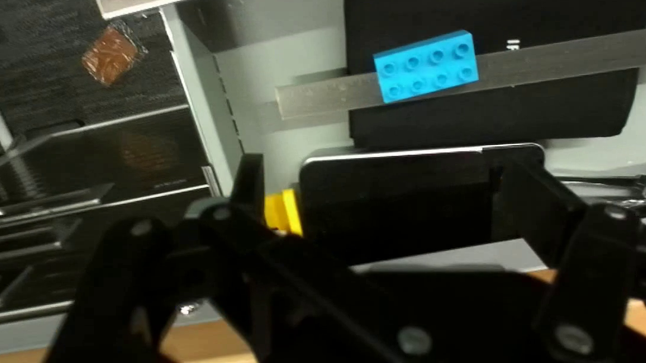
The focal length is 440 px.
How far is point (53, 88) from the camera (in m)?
1.20
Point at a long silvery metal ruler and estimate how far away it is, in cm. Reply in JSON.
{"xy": [618, 51], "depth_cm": 28.9}
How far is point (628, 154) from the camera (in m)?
0.37
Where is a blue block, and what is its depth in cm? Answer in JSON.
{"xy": [428, 66], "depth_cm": 29.8}
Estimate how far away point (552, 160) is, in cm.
38.1
